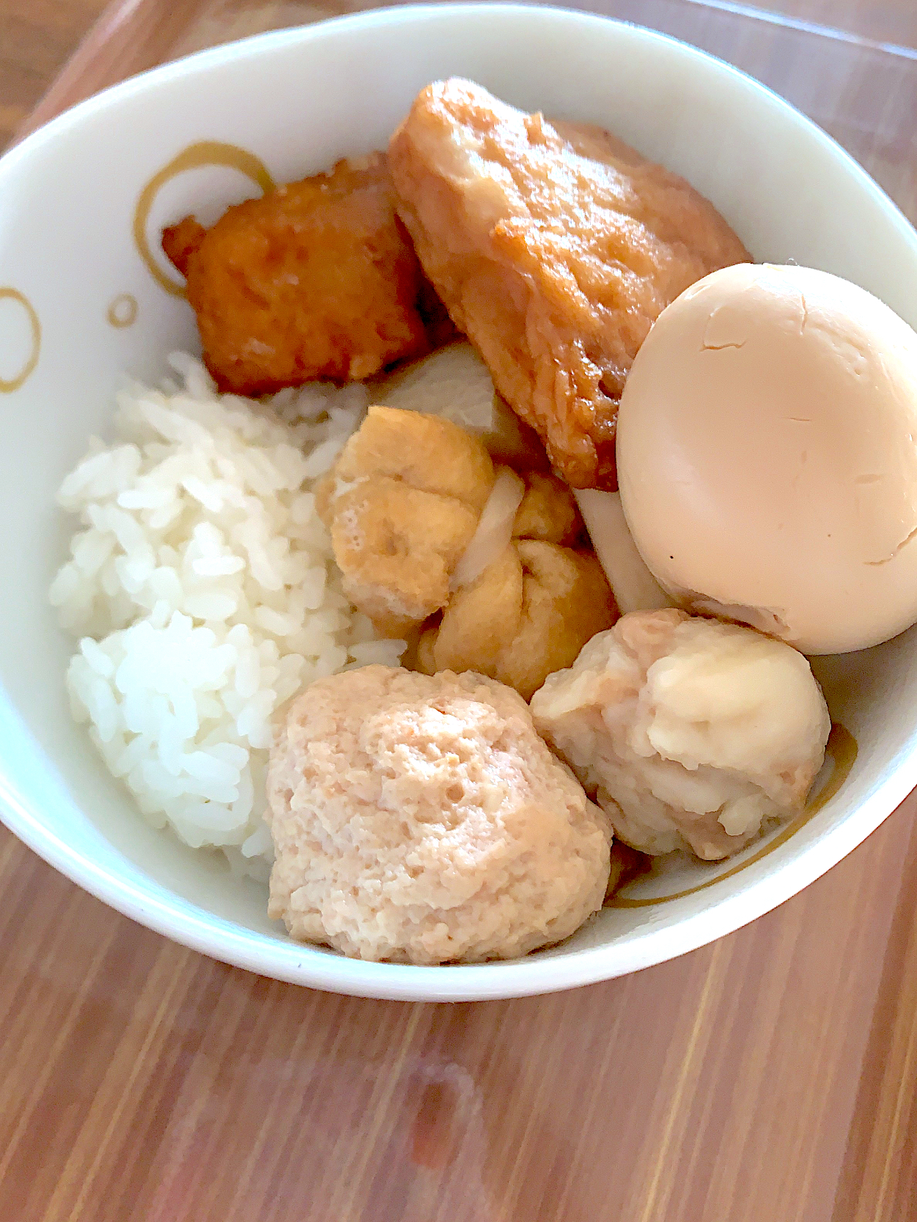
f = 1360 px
Side to side, the width of the orange fried fish cake located at 550,256 is about 3.6cm.
The depth at the white rice is 19.3cm.
The meatball located at 426,823 sits 16.0cm from the camera.
Width-wise, the white rice comes in at 5.1cm.
The width of the meatball located at 426,823 is 4.3cm.
